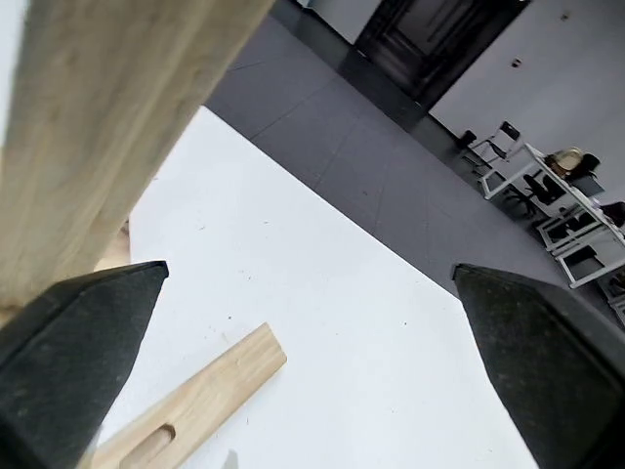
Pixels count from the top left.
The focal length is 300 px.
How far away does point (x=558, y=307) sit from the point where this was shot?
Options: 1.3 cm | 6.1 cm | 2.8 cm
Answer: 6.1 cm
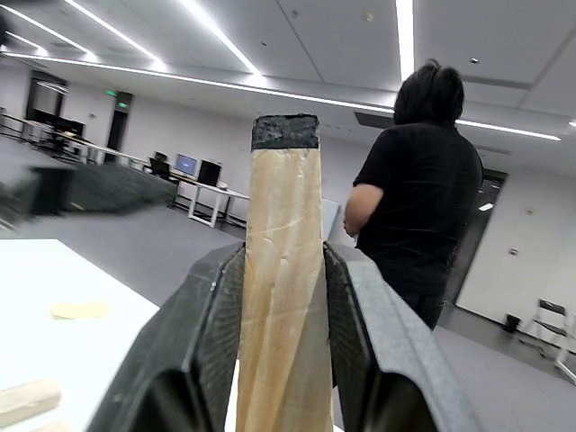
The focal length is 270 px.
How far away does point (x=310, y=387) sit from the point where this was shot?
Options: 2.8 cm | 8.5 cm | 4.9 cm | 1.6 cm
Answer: 8.5 cm
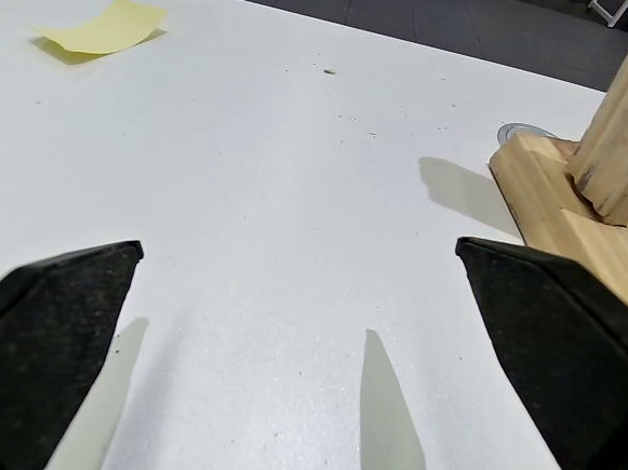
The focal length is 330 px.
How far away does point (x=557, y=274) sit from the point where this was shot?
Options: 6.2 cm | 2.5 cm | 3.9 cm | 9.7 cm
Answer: 6.2 cm
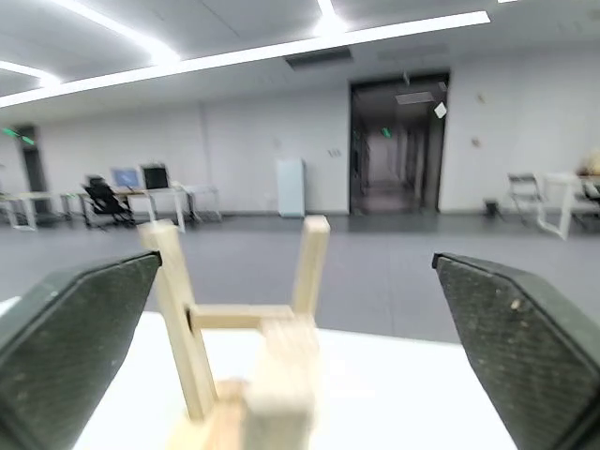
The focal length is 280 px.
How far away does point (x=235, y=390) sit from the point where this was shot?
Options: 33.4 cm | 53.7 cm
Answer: 33.4 cm
